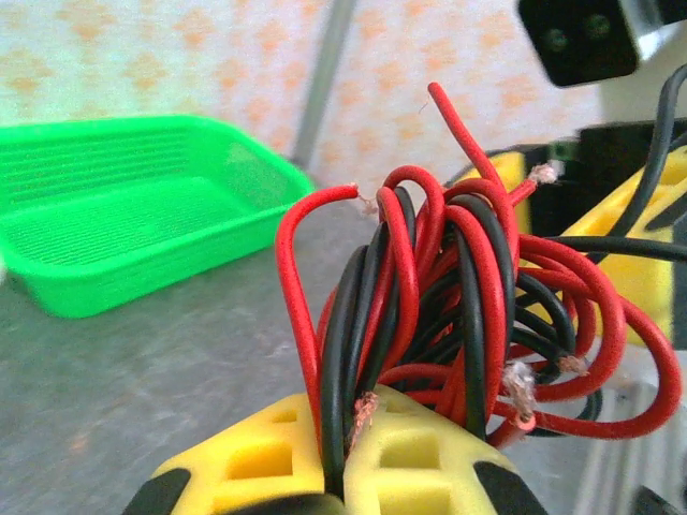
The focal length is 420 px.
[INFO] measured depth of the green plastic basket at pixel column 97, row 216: 55 centimeters
